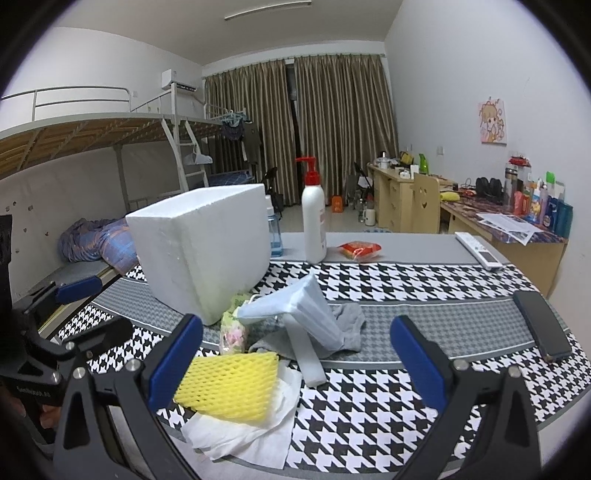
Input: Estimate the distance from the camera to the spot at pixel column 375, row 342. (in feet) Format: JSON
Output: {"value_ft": 0.8}
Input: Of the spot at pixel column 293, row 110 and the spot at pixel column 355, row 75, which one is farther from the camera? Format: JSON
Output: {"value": "spot at pixel column 293, row 110"}
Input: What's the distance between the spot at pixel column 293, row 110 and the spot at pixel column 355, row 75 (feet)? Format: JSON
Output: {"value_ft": 4.2}
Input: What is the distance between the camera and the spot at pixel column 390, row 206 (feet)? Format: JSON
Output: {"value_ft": 6.5}
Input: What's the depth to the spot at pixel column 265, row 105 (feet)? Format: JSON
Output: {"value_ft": 10.9}
